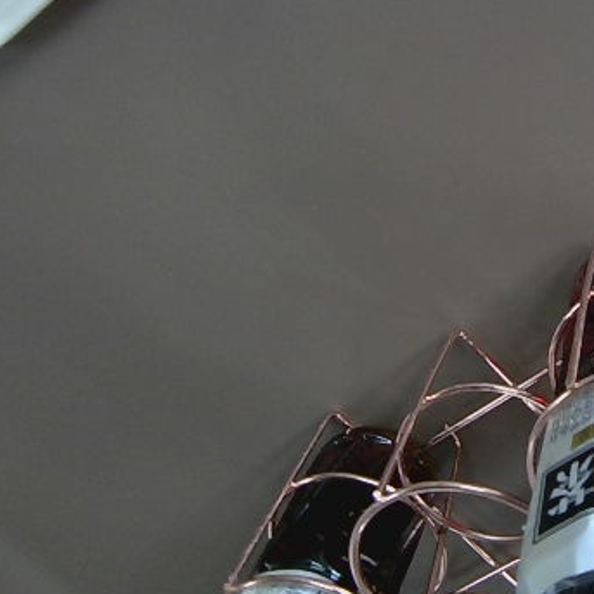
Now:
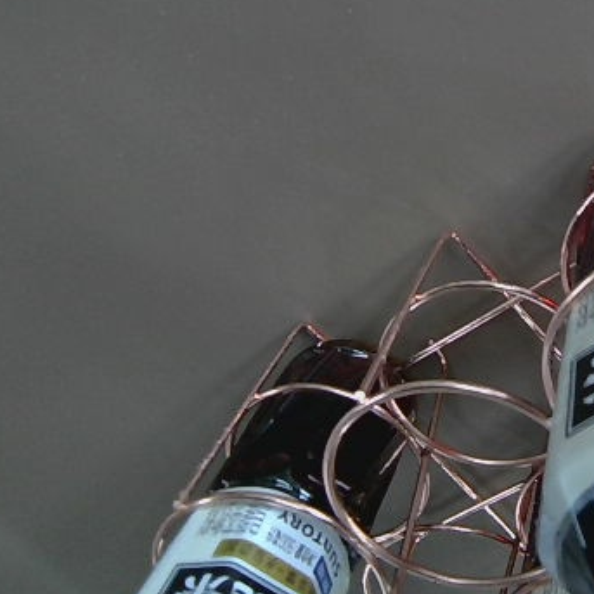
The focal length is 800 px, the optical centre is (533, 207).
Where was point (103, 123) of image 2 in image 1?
[157, 248]
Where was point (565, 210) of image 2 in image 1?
[556, 310]
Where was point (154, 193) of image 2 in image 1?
[202, 304]
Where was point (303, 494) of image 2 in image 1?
[335, 574]
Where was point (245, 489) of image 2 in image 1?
[284, 572]
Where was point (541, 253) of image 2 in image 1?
[537, 346]
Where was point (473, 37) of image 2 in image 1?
[469, 167]
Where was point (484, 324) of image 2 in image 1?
[492, 410]
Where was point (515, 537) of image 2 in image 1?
out of view
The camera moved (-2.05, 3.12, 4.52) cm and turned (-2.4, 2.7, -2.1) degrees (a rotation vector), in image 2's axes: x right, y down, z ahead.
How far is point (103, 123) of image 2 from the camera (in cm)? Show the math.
Match in image 1: (157, 248)
Lens distortion: small
Without the rotation = (157, 248) rotated by (2.4, -2.7, 2.1) degrees = (110, 200)
Shift in y = 200 - 123 = 77 px
Pixels from centre = 200 - 207 = -7 px
Depth = (focal length · move down - pixels from centre · move ahead) / shift = (800 · 3.12 - (-7) · 4.52) / 77 = (2496 - (-31.64)) / 77 = 2527.64 / 77 = 32.8 cm
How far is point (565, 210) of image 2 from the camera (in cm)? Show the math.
Match in image 1: (556, 310)
Lens distortion: small
Without the rotation = (556, 310) rotated by (2.4, -2.7, 2.1) degrees = (515, 276)
Shift in y = 276 - 210 = 66 px
Pixels from centre = 276 - 207 = 69 px
Depth = (focal length · move down - pixels from centre · move ahead) / shift = (800 · 3.12 - 69 · 4.52) / 66 = (2496 - 311.88) / 66 = 2184.12 / 66 = 33.1 cm
